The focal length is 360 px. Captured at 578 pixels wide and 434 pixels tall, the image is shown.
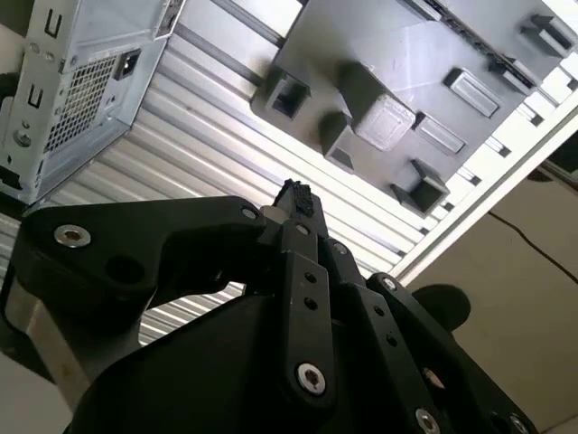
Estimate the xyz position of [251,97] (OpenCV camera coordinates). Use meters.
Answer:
(-0.035, -0.114, 0.340)

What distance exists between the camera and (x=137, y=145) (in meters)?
0.365

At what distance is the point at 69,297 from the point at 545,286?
74.96 inches

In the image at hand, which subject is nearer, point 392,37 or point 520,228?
point 392,37

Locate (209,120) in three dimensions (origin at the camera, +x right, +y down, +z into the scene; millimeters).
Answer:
(-78, -94, 352)

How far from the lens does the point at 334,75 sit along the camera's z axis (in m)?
0.324

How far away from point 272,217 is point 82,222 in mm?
67

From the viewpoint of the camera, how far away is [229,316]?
0.076 m

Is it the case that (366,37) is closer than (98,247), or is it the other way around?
(98,247)

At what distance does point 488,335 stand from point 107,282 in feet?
6.586

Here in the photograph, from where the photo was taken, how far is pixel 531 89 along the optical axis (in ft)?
1.001

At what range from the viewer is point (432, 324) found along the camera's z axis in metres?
0.102

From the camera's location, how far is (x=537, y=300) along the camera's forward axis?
1589 millimetres

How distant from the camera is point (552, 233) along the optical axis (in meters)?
1.392

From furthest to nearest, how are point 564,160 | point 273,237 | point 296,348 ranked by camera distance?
point 564,160
point 273,237
point 296,348

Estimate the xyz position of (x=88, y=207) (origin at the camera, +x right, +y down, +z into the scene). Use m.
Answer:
(-0.044, -0.002, 0.078)

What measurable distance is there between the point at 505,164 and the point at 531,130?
4.0 cm

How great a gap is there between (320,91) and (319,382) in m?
0.307

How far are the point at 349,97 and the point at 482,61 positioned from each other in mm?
130

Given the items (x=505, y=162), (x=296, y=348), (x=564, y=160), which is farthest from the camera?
(x=564, y=160)

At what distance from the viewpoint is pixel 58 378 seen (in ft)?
0.212

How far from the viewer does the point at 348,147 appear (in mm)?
358

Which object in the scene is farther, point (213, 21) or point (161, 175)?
point (161, 175)
